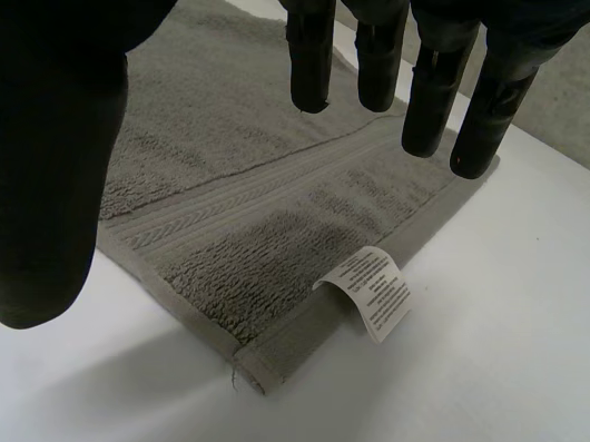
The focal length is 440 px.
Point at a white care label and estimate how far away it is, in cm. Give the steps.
Location: (369, 277)
Opposite edges: (341, 263), (402, 316)
Size in the image = √((402 − 341)² + (316 − 263)²) = 81 px
Real size ≈ 3.8 cm
Depth = focal length × real size / size in the image = 440 × 3.8 / 81 = 20.6 cm
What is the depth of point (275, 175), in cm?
27.0
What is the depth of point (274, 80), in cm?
38.8
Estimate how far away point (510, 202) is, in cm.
37.6
